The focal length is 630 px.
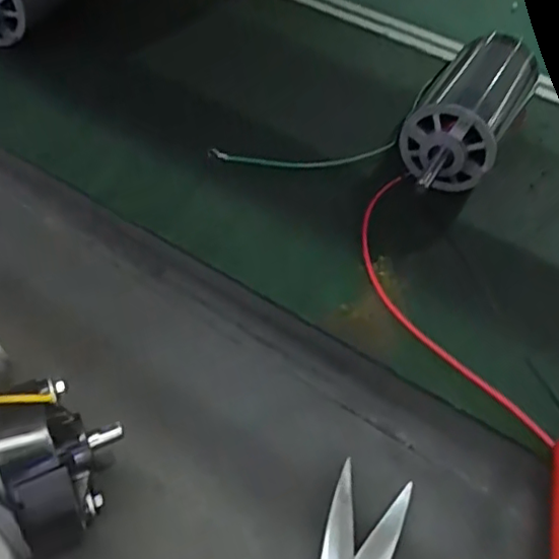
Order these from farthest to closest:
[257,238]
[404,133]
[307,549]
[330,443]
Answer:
[404,133]
[257,238]
[330,443]
[307,549]

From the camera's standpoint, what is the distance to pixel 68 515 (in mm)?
293

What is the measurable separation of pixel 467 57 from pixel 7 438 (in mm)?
511

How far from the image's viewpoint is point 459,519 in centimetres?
34.7

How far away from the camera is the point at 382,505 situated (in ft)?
1.135

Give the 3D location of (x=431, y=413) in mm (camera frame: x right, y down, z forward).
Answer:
(95, 84, 392)

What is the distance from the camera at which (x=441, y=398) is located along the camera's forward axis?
0.397 m

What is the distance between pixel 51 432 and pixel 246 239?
225 millimetres

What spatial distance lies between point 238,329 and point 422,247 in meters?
0.181

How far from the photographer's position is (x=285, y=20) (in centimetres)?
72.7

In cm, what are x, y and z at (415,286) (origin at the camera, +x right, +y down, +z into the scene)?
(10.3, 0.5, 47.4)

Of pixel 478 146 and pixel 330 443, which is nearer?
pixel 330 443

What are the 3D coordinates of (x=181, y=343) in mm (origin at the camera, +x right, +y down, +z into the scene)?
(-65, 42, 413)

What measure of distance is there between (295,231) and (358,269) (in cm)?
5.8

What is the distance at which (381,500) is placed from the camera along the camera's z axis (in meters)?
0.348

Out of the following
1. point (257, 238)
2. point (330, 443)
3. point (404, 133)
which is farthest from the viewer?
point (404, 133)

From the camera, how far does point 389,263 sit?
488 mm

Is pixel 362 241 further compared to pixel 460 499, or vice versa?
pixel 362 241

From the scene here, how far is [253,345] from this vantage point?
16.22 inches

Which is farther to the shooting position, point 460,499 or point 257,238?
point 257,238

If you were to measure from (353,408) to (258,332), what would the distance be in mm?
80

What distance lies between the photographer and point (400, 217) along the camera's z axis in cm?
52.0

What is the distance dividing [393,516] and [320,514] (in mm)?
40
